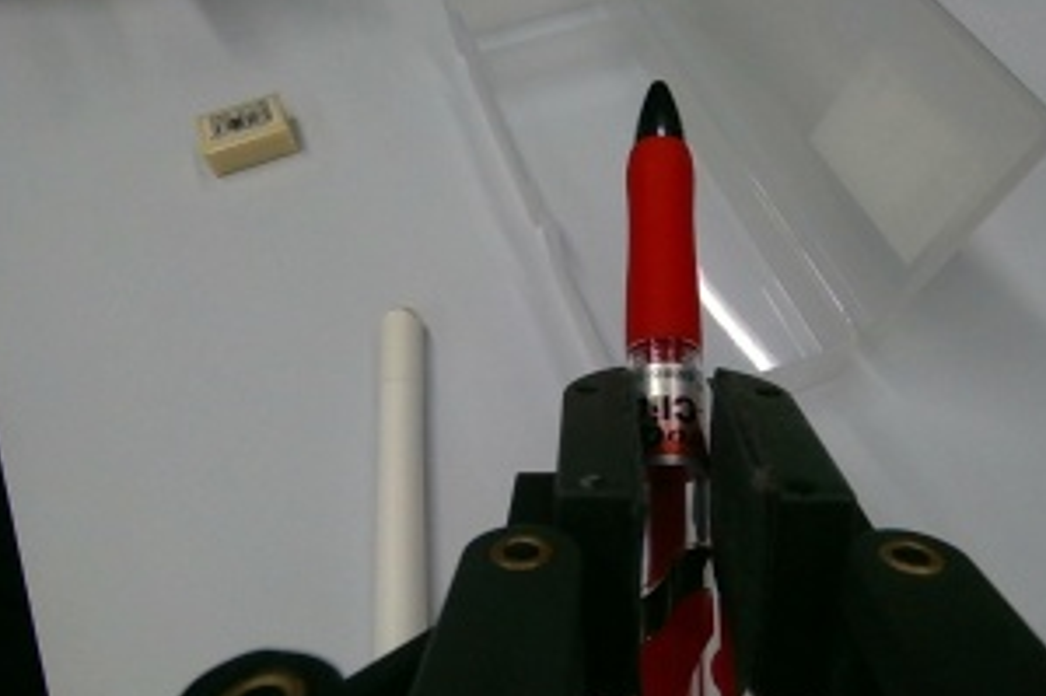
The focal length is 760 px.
Is the width of the printed eraser at pixel (246, 138) too great for fingers that open to 4 cm? Answer: Nope
To move the white stick at pixel (400, 575) onto the spot where the printed eraser at pixel (246, 138) is, which way and how far in camera left/right, up/down and forward/back? Answer: 7.9 cm left, 14.1 cm up, 8.4 cm forward
